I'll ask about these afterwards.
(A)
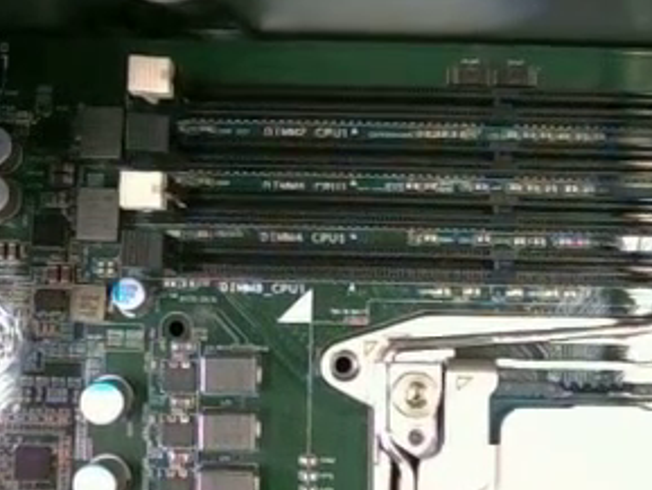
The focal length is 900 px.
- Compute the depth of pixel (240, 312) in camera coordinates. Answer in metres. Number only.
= 0.168
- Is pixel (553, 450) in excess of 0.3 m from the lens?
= No
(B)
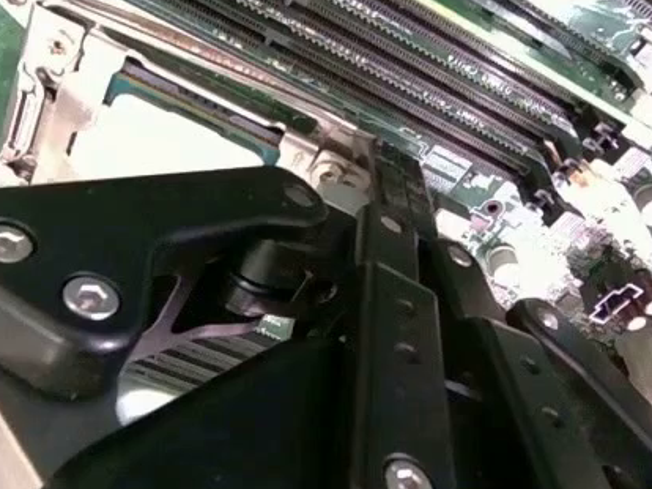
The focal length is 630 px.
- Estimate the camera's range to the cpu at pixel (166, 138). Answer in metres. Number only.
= 0.147
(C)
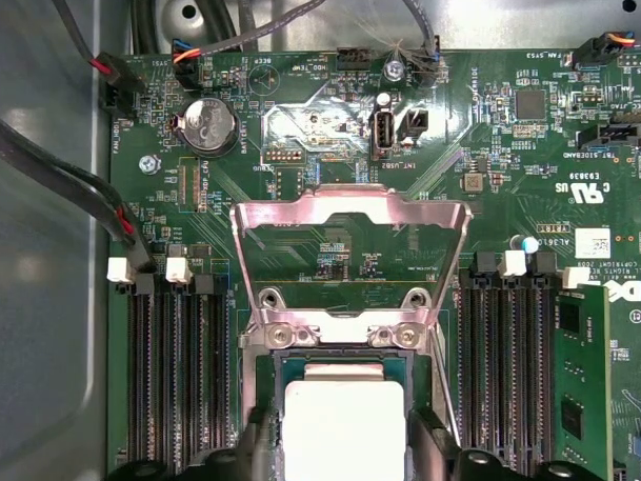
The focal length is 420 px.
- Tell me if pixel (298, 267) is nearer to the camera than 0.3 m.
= Yes
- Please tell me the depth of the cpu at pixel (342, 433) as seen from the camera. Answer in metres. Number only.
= 0.147
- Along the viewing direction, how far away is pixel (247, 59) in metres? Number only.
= 0.162
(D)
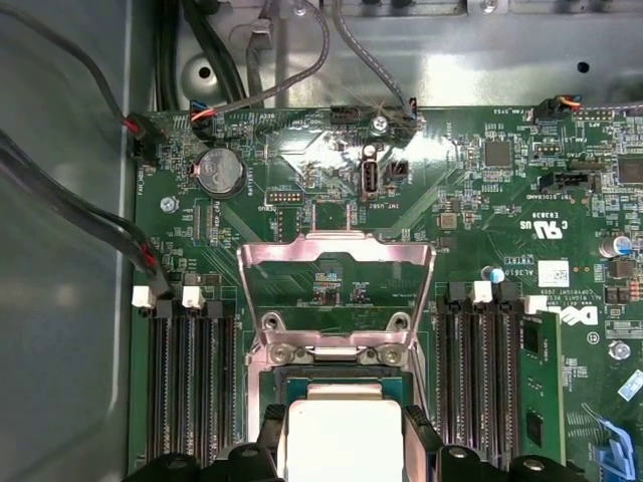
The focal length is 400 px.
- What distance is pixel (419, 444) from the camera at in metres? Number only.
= 0.118
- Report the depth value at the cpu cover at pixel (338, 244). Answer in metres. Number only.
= 0.120
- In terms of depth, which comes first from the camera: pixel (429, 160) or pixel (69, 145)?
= pixel (69, 145)
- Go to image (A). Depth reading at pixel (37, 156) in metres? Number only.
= 0.171
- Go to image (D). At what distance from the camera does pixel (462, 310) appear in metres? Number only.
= 0.166
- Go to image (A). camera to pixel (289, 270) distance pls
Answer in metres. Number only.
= 0.169
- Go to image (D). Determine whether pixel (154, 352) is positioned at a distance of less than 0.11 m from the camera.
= No
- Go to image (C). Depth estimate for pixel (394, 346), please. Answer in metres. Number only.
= 0.152
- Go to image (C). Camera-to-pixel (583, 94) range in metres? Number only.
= 0.159
